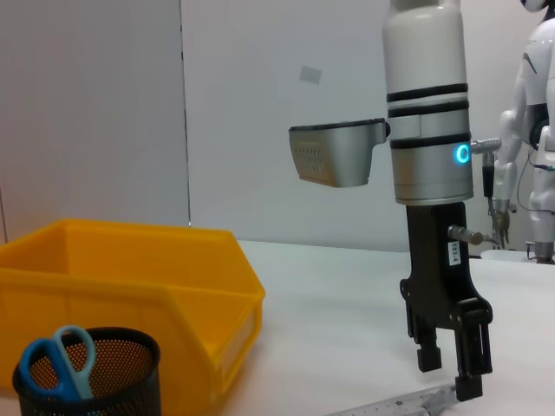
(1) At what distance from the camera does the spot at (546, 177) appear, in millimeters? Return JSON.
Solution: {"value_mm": 1694}
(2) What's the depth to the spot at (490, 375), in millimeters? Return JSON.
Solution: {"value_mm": 486}
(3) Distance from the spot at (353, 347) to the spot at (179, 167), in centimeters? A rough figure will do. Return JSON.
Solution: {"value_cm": 42}
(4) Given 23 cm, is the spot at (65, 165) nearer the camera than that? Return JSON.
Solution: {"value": false}
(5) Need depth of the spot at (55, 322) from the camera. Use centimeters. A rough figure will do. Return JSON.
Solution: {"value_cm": 42}
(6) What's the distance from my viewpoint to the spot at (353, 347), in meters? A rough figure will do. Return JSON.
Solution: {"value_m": 0.54}
